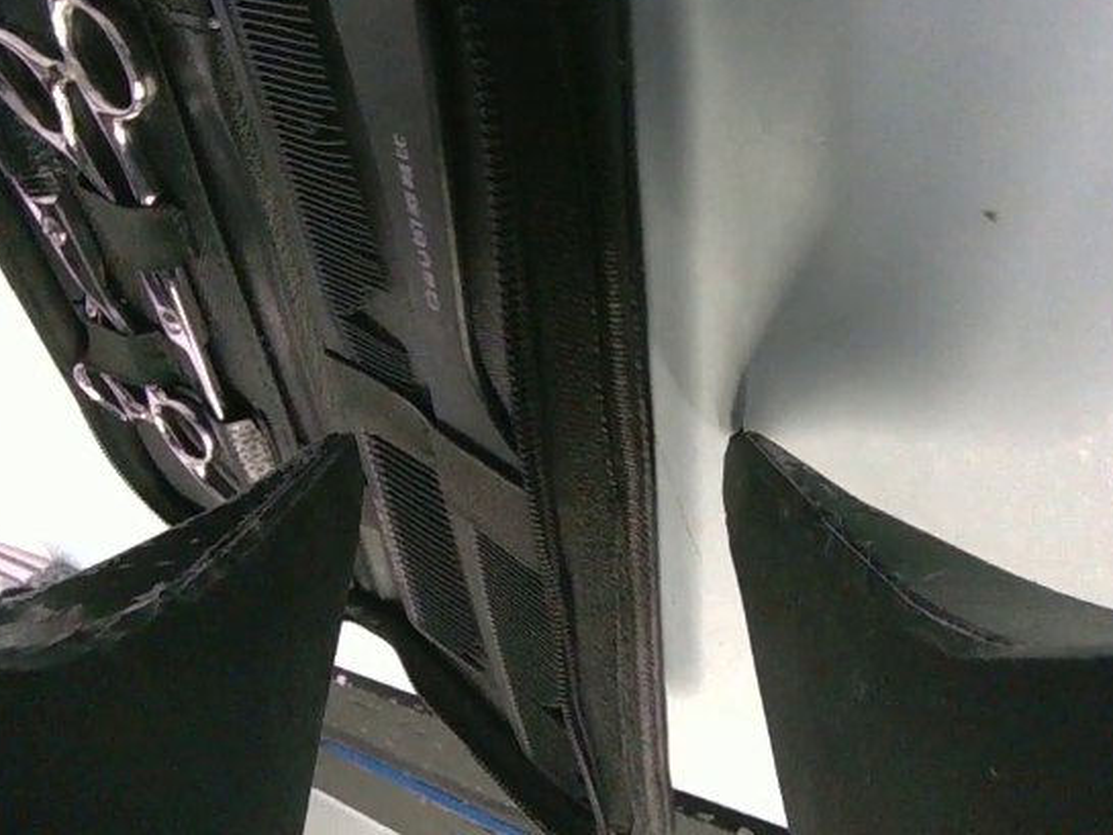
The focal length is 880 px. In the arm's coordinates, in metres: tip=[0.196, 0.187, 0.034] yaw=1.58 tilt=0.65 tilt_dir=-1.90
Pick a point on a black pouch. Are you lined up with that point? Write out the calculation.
Black pouch: pixel (307, 217)
Going straight down, the gripper lands at: (543, 449)
Gap right in the image ≈ -0.052 m
Gap up in the image ≈ 0.028 m
Image right, in the arm's axes = (cos(yaw), sin(yaw)) = (cos(1.58), sin(1.58)) = (-0.009, 1.000)
Image up, in the arm's axes = (-sin(yaw), cos(yaw)) = (-1.000, -0.009)
Move = gap right * image right + gap up * image up = -0.052 * (-0.009, 1.000) + 0.028 * (-1.000, -0.009) = (-0.028, -0.052) m
Target = tip + move = (0.196, 0.187) + (-0.028, -0.052) = (0.168, 0.135) m
Length of the move = sqrt((-0.028)^2 + (-0.052)^2) = 0.059 m
Lined up (within 0.02 m)? 0.059 >= 0.02, so no
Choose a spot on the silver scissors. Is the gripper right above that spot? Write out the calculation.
Silver scissors: pixel (43, 80)
Going straight down, the gripper lands at: (543, 449)
Gap right in the image ≈ -0.138 m
Gap up in the image ≈ 0.032 m
Image right, in the arm's axes = (cos(yaw), sin(yaw)) = (cos(1.58), sin(1.58)) = (-0.009, 1.000)
Image up, in the arm's axes = (-sin(yaw), cos(yaw)) = (-1.000, -0.009)
Move = gap right * image right + gap up * image up = -0.138 * (-0.009, 1.000) + 0.032 * (-1.000, -0.009) = (-0.031, -0.138) m
Target = tip + move = (0.196, 0.187) + (-0.031, -0.138) = (0.165, 0.049) m
Length of the move = sqrt((-0.031)^2 + (-0.138)^2) = 0.141 m
Lined up (within 0.02 m)? 0.141 >= 0.02, so no
